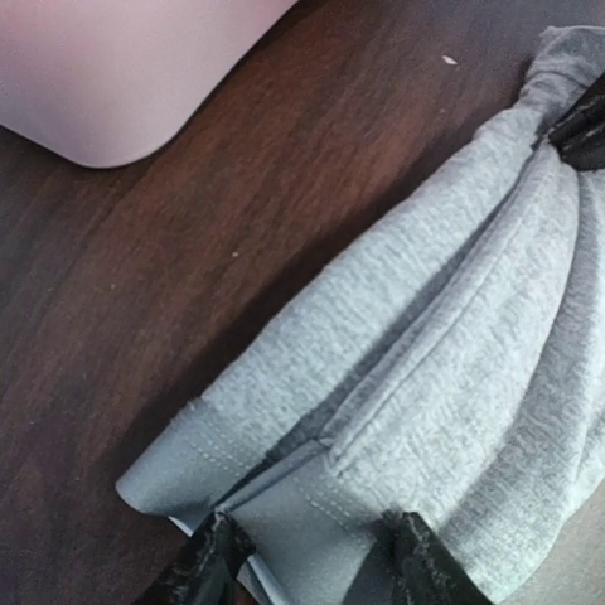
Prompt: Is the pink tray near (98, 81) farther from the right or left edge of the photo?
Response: right

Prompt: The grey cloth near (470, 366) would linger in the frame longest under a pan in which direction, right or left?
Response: right

